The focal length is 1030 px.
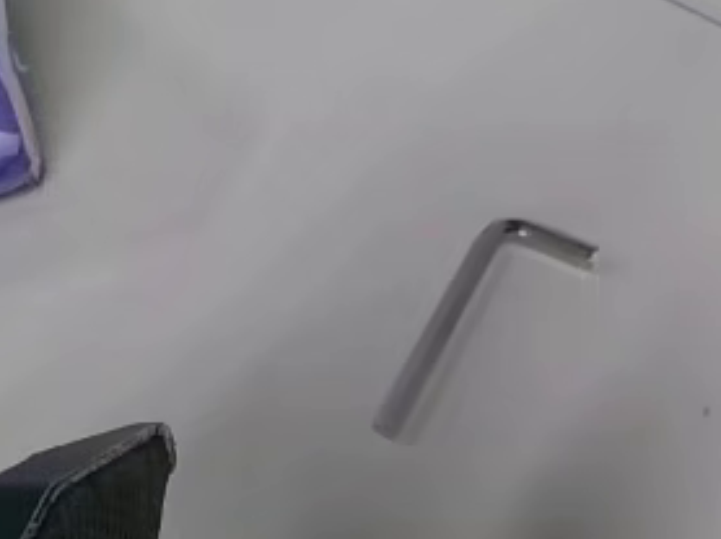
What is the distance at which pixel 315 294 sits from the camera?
23.8 cm

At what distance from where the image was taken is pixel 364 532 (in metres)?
0.20

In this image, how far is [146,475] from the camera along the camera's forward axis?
0.317ft

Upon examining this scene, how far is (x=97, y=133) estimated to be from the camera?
10.44 inches

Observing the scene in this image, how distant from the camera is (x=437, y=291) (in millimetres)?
241

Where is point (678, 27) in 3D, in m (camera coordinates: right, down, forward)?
(0.095, -0.072, 0.315)

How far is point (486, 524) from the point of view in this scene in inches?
7.99

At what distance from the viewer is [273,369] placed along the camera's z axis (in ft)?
0.73

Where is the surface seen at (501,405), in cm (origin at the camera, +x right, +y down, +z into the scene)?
(3.1, 3.0, 22.2)

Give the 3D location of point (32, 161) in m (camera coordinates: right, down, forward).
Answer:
(-0.077, -0.025, 0.248)

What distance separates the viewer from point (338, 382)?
0.22 metres

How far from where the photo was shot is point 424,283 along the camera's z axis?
0.24 metres
